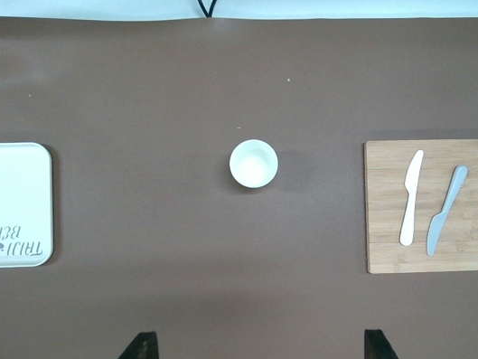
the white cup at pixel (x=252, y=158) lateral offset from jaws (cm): left 4
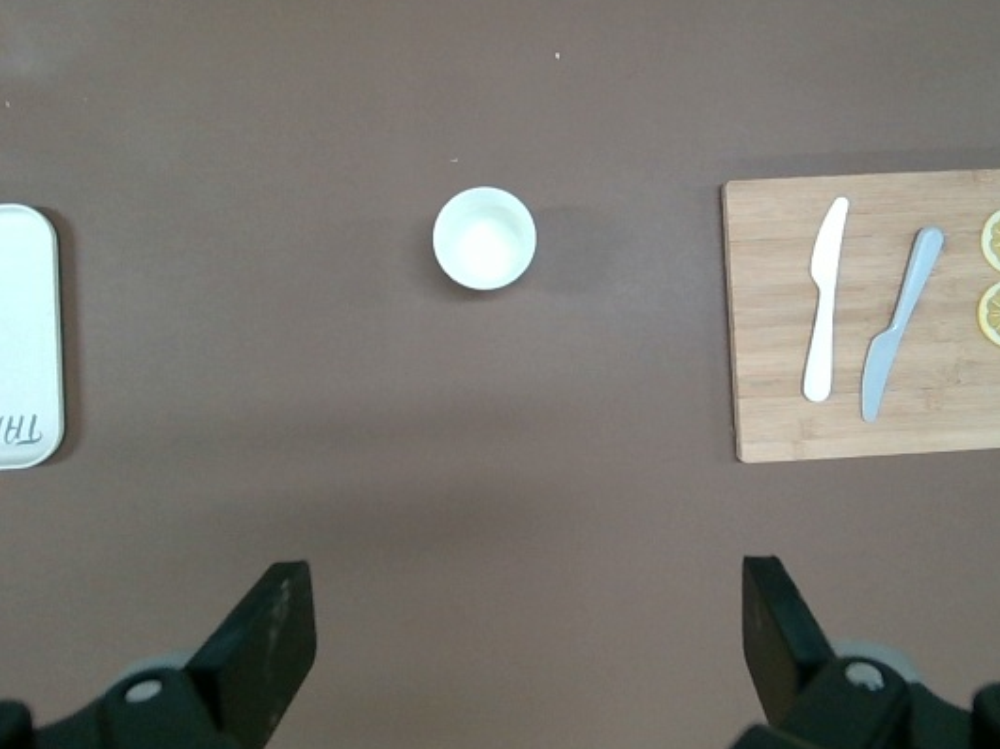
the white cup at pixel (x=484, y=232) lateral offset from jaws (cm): left 6
